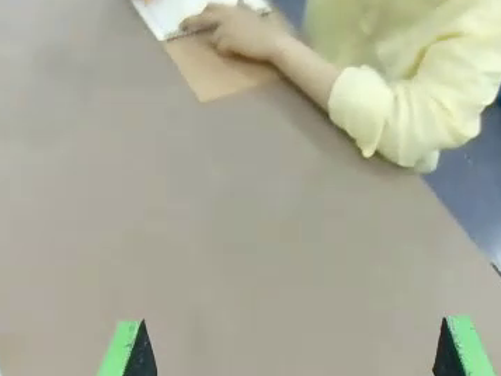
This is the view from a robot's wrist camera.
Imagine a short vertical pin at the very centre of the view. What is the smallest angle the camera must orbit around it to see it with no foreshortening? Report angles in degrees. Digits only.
57
